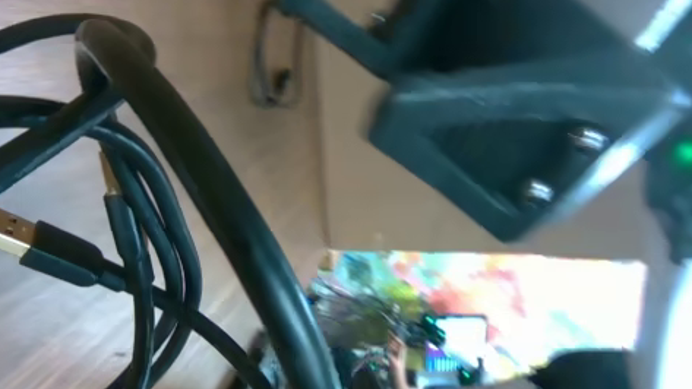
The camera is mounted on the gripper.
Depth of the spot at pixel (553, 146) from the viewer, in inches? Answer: Approximately 5.5 inches.
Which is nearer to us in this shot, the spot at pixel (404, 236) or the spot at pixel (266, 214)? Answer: The nearer one is the spot at pixel (266, 214).
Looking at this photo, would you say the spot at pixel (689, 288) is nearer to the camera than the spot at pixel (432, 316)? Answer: Yes.
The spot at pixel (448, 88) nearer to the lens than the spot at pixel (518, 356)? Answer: Yes.
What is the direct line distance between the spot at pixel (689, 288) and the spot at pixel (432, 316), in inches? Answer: I get 94.6 inches.
